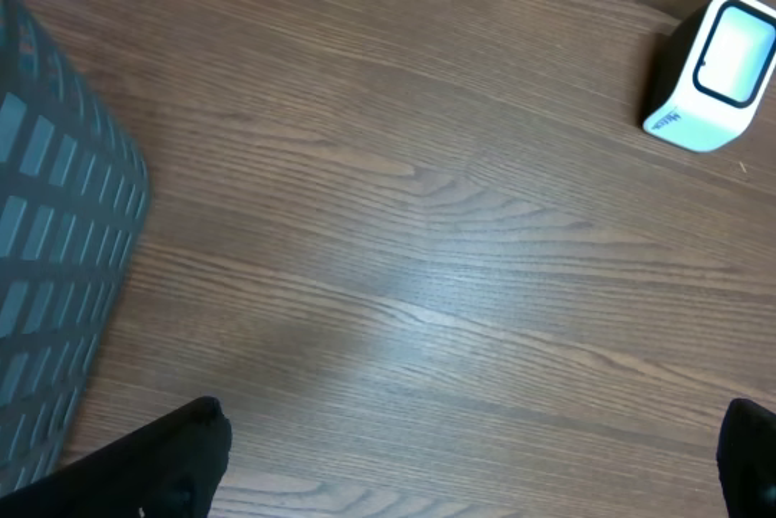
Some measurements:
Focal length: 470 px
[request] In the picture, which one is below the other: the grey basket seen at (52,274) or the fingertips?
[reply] the fingertips
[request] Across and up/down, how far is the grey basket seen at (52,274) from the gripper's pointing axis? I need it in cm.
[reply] 20.8 cm to the left, 3.9 cm down
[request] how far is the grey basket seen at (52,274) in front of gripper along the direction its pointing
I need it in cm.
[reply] roughly 13.9 cm
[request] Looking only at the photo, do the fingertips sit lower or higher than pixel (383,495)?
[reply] higher
